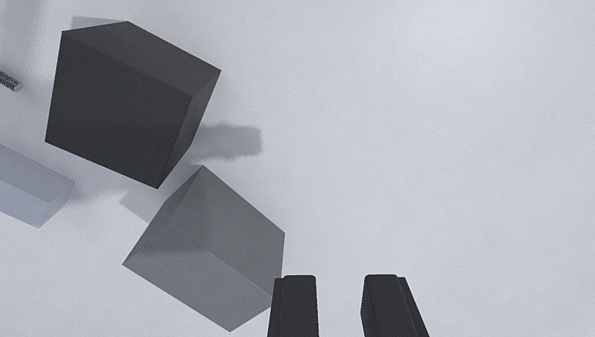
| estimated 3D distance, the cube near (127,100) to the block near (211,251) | 3.1 inches |
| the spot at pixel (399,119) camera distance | 7.0 inches |
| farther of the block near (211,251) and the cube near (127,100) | the block |
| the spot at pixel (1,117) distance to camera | 7.2 inches |
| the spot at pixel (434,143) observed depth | 7.2 inches |
